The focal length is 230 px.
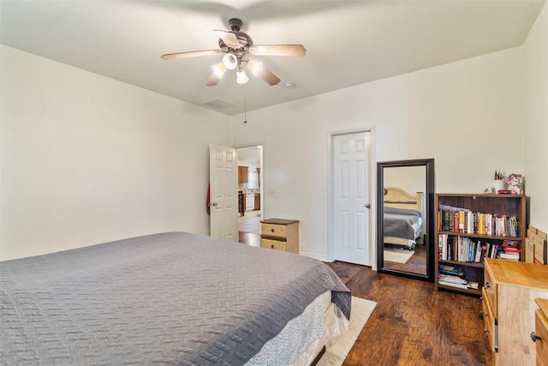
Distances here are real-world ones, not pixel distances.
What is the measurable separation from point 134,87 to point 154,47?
117cm

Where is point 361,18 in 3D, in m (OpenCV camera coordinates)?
(0.74, -1.39, 1.98)

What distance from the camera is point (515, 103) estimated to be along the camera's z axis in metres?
2.45

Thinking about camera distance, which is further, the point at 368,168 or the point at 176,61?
the point at 368,168

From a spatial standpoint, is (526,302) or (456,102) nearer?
(526,302)

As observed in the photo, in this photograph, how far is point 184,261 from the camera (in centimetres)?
166

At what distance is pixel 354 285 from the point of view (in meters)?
2.82

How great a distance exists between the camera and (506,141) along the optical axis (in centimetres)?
249

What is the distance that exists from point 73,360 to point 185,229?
326cm

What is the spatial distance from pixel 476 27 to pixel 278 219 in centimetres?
330

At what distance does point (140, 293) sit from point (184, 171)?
9.70 ft

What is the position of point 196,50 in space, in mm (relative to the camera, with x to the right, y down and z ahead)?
(-807, -1382, 2438)

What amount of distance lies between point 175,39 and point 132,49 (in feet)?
1.72

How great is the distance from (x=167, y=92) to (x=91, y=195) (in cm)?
176

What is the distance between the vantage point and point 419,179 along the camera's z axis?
2.96 metres

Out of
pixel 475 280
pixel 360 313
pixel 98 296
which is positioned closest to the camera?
pixel 98 296

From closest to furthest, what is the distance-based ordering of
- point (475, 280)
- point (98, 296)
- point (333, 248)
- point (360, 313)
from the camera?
point (98, 296) < point (360, 313) < point (475, 280) < point (333, 248)

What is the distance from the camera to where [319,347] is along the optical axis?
62.3 inches

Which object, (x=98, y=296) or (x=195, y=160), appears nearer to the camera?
(x=98, y=296)

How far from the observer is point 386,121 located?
10.4 feet

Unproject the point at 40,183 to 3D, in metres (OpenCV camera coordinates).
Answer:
(-2.50, 0.00, 2.51)

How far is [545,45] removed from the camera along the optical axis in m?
1.84

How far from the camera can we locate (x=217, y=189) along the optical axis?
419cm
